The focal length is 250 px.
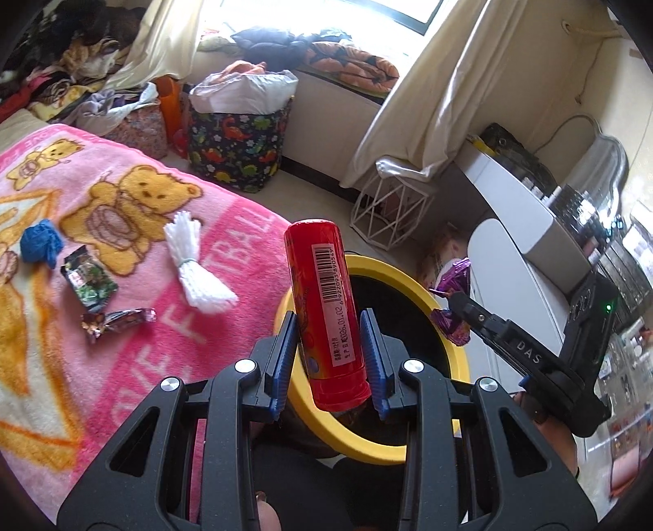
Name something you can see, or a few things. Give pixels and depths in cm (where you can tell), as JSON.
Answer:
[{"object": "dinosaur-print basket", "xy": [237, 147], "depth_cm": 101.4}, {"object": "pink bear blanket", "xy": [135, 229], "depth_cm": 26.0}, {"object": "foil wrapper", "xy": [116, 321], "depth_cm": 16.7}, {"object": "white wire stool", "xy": [392, 208]}, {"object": "dark green wrapper", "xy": [88, 282]}, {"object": "blue wad", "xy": [39, 245]}]

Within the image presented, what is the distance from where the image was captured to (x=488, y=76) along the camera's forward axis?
2.505ft

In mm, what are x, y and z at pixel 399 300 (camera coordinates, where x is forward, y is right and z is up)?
(372, 113, -61)

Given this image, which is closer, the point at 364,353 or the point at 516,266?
the point at 364,353

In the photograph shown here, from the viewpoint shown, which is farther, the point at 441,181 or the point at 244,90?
the point at 441,181

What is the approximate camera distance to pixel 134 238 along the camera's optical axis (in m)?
0.255

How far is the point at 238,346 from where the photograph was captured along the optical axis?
9.25 inches

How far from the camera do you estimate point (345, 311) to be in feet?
0.363

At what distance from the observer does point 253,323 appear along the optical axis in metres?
0.260

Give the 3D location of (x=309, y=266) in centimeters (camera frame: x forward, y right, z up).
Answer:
(11.1, -0.7, -0.3)

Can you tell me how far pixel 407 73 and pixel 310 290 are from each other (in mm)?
1228

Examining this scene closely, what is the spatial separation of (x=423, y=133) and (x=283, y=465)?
1.318 meters

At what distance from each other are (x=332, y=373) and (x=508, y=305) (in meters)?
0.599

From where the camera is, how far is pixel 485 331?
16.2cm

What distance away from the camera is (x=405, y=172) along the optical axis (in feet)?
3.486

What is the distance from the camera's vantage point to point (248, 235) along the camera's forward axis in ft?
1.091

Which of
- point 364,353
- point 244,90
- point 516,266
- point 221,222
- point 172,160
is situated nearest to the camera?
point 364,353

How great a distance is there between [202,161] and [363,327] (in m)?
1.286
